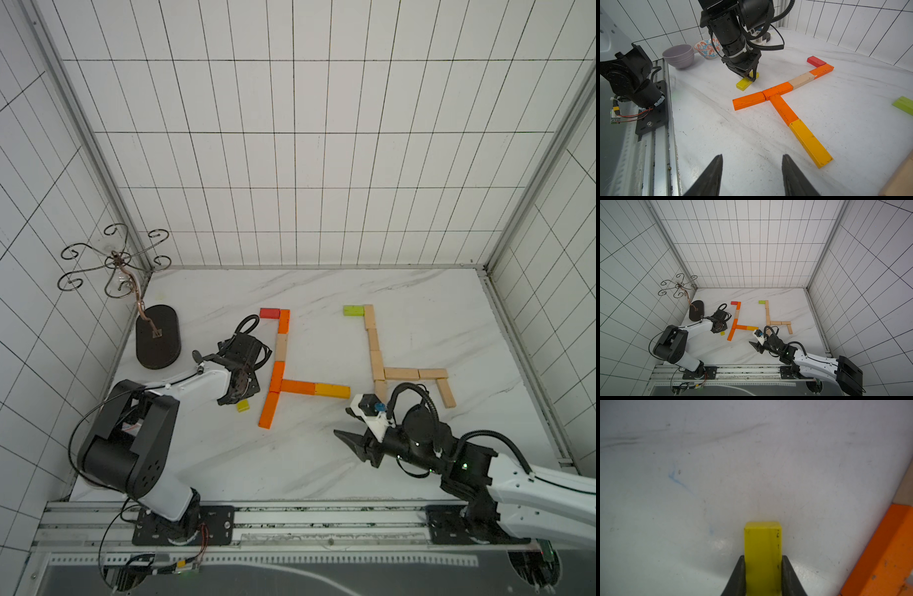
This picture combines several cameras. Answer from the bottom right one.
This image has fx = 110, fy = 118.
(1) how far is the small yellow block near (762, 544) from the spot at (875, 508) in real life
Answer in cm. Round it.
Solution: 10 cm
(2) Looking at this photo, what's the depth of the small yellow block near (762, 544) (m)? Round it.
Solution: 0.08 m or so.
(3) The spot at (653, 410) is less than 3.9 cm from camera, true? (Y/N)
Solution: N
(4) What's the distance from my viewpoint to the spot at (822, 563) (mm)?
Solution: I'd estimate 97 mm.
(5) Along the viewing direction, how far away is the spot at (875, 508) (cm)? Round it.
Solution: I'd estimate 9 cm.
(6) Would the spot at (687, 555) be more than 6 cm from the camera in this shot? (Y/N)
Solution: Y
